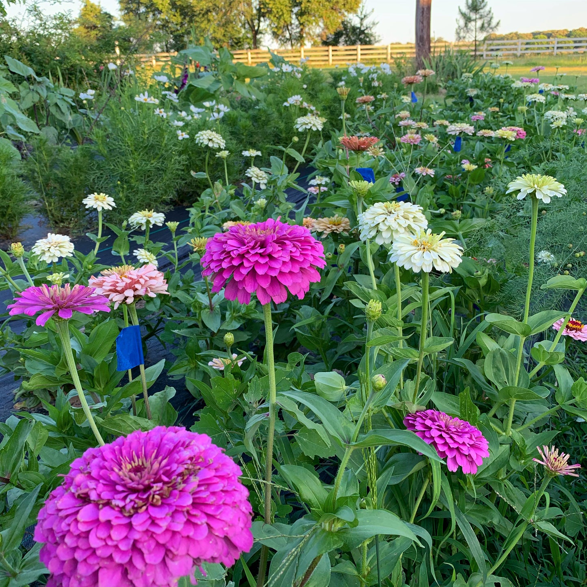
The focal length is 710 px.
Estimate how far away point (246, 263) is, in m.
0.702
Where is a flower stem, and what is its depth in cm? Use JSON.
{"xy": [421, 332], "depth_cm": 83.9}
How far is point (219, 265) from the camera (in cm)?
72.5
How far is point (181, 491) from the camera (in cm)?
53.4
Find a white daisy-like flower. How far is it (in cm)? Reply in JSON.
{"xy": [426, 252], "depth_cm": 82.4}
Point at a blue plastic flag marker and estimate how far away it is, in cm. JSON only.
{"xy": [129, 349], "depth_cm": 80.7}
